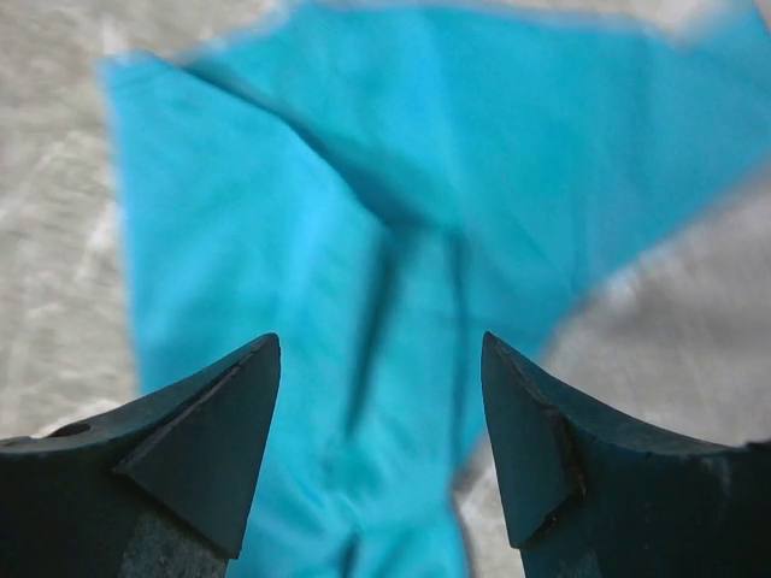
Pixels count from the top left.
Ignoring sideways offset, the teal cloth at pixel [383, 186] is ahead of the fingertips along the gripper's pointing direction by 3.7 in.
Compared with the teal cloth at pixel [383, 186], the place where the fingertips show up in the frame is lower.
